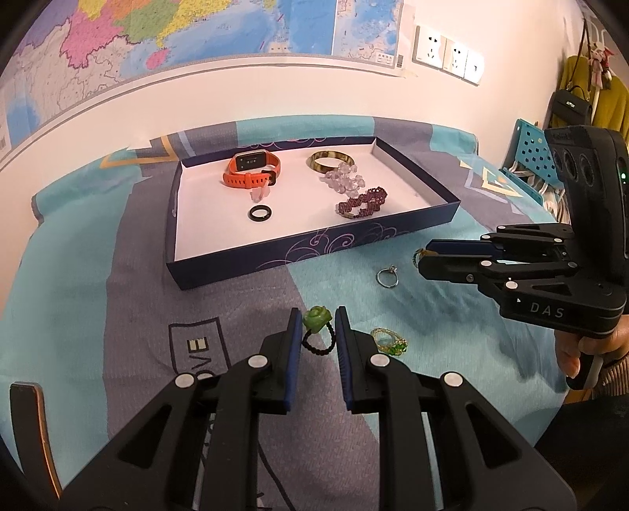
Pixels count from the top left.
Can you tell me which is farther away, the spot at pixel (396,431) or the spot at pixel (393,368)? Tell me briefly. The spot at pixel (393,368) is the farther one.
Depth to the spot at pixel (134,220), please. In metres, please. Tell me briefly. It's 0.217 m away.
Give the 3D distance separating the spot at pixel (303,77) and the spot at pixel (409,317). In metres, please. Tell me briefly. It comes to 0.380 m.
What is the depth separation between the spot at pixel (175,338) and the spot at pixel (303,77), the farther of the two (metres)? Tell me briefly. 0.179 m.
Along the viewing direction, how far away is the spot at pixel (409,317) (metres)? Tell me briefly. About 0.171 m from the camera.
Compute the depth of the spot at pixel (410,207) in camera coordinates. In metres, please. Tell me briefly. About 0.269 m from the camera.
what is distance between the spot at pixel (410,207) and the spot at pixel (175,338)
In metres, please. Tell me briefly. Straight line: 0.271 m.
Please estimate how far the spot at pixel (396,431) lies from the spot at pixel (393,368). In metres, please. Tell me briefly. Approximately 0.027 m.
